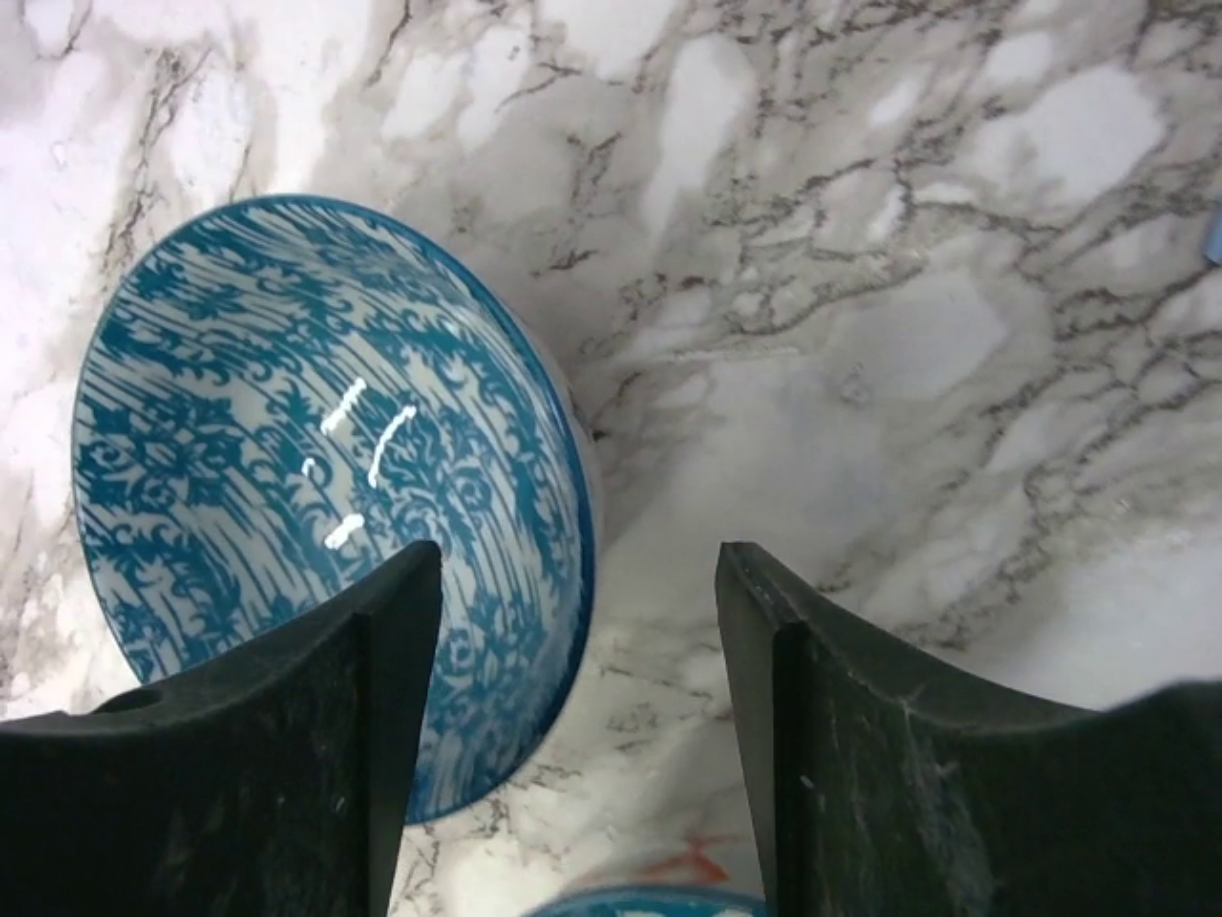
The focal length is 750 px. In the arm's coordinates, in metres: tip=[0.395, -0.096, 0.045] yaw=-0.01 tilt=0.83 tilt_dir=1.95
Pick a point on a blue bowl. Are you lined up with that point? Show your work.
Blue bowl: at (308, 396)
Spot straight below the gripper: (630, 525)
Error right in the picture ≈ -0.074 m
Error up in the picture ≈ 0.029 m
Picture right, in the arm's axes = (cos(yaw), sin(yaw)) = (cos(-0.01), sin(-0.01)) = (1.000, -0.010)
Picture up, in the arm's axes = (-sin(yaw), cos(yaw)) = (0.010, 1.000)
Move = error right × picture right + error up × picture up = -0.074 × (1.000, -0.010) + 0.029 × (0.010, 1.000) = (-0.074, 0.030) m
New position = tip + move = (0.395, -0.096) + (-0.074, 0.030) = (0.321, -0.066) m
Length of the move = √((-0.074)² + 0.030²) = 0.080 m
Lined up (within 0.02 m)? 0.080 ≥ 0.02, so no
